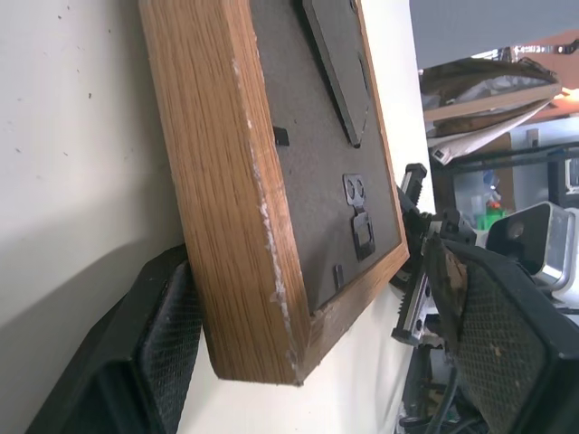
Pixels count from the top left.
How far is pixel (494,342) from me, looking through this camera? [mm] Tell me briefly. Its depth is about 70mm.
Distance of pixel (229,71) from the lens? [mm] Tell me briefly. 76mm, roughly.
What depth would a depth sensor at the camera report for pixel (82,291)? [mm] Tell me briefly. 71mm or so.
Depth estimate for pixel (480,264), please. [mm] Tell me briefly. 76mm from the camera.
how far away is pixel (232,375) from the camera in this shot
[mm] Tell me briefly. I'd say 80mm.
distance camera pixel (109,266)
[mm] Tell me briefly. Approximately 76mm.
the camera and pixel (46,207) more than 38mm apart? Return a boolean. True
